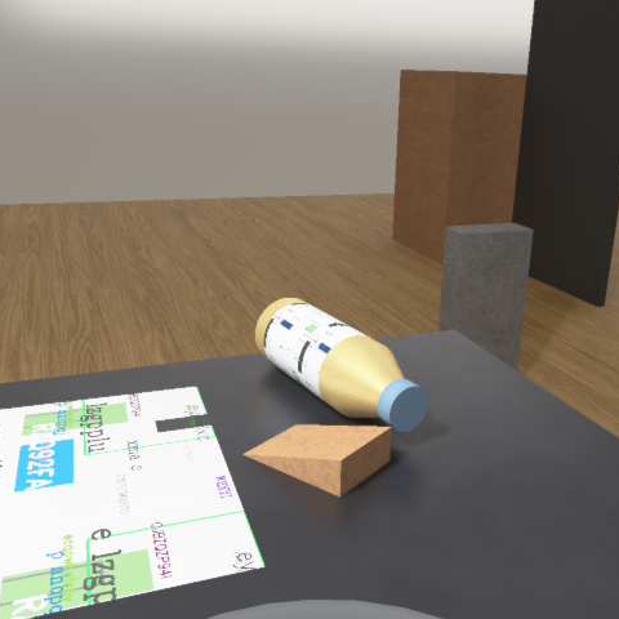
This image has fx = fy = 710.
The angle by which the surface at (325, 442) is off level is 17 degrees.
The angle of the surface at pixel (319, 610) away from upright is 64 degrees.
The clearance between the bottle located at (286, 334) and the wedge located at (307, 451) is 0.7 centimetres.
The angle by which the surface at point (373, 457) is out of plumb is 0 degrees.
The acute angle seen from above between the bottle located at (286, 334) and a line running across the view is 60 degrees.
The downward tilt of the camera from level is 18 degrees.
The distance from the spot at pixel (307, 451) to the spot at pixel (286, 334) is 12.2 centimetres.
